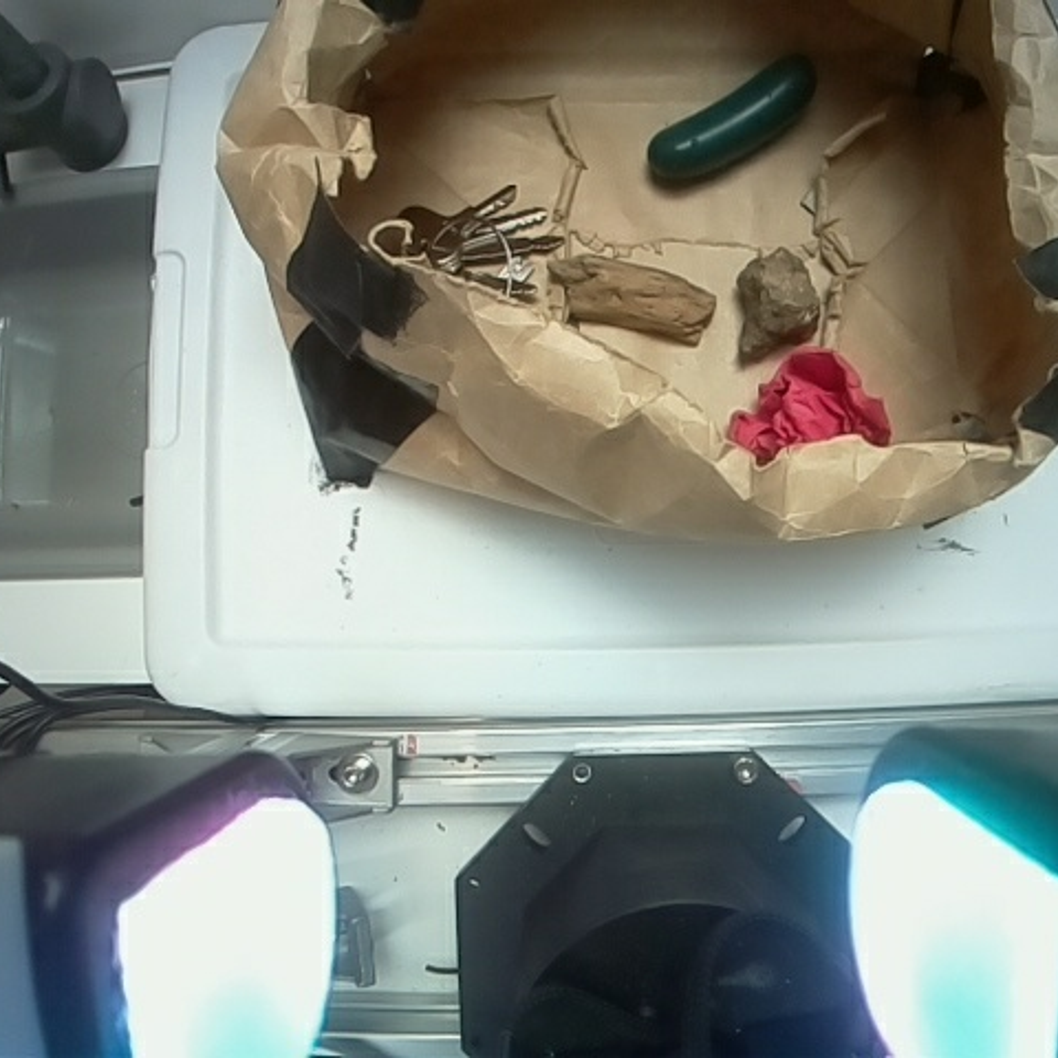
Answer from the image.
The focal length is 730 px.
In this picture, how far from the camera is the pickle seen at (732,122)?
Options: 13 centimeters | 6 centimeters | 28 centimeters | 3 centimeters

28 centimeters

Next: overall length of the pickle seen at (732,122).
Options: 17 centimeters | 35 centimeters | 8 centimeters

8 centimeters

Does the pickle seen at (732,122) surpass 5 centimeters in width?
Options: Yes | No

No

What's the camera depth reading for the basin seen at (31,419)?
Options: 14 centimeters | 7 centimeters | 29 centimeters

29 centimeters

